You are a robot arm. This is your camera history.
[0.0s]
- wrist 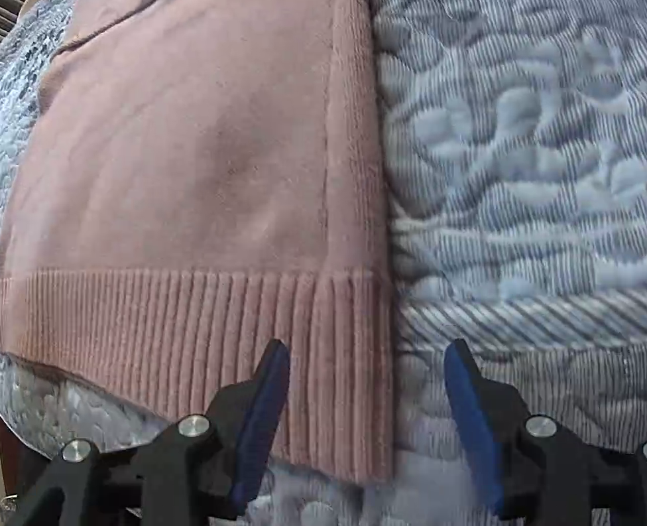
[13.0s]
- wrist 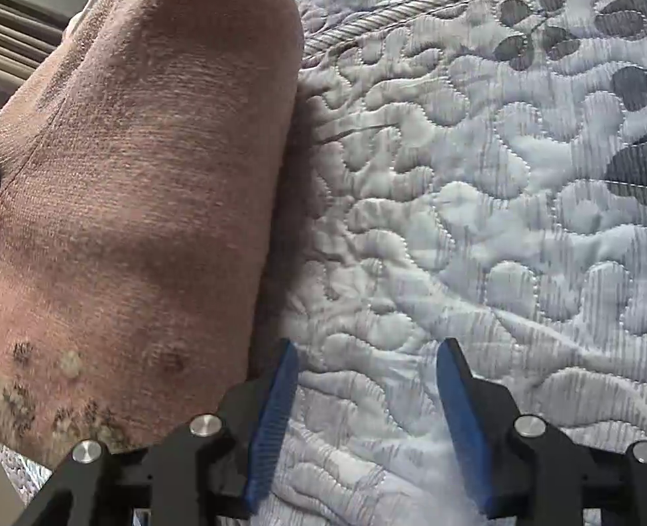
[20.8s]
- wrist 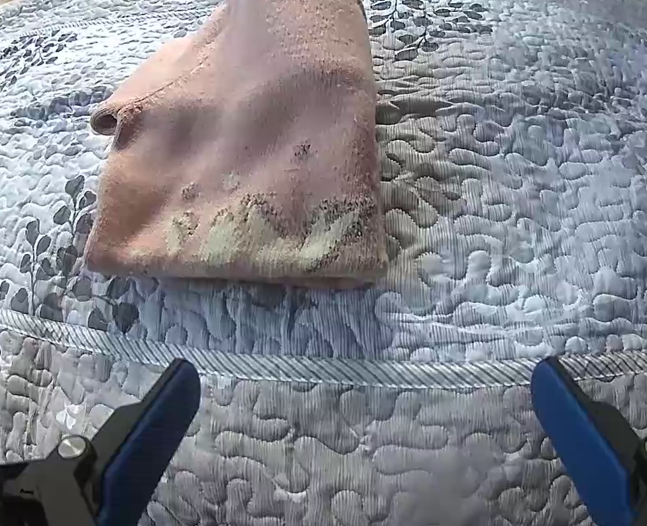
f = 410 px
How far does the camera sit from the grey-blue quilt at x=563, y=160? The camera is separated from the grey-blue quilt at x=563, y=160 by 0.303 m.
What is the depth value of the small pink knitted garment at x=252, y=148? The small pink knitted garment at x=252, y=148 appears at a camera distance of 0.273 m.
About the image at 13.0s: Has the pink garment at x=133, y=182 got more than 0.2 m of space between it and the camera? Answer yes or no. No
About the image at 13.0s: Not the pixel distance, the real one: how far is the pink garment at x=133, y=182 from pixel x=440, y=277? From the pink garment at x=133, y=182 to pixel x=440, y=277 it is 0.123 m.
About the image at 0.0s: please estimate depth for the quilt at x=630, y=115 The quilt at x=630, y=115 lies at roughly 0.106 m from the camera.
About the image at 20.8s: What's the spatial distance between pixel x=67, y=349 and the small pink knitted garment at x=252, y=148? The 3D distance between pixel x=67, y=349 and the small pink knitted garment at x=252, y=148 comes to 0.212 m.
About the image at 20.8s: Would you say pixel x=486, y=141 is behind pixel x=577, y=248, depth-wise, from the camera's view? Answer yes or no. Yes
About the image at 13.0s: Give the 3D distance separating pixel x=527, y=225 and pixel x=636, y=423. The vector from pixel x=527, y=225 to pixel x=636, y=423 has a length of 0.074 m.
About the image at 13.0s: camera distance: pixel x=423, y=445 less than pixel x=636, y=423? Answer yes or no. No
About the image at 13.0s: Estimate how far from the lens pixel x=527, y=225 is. The z-distance from the camera to pixel x=527, y=225 is 0.124 m.
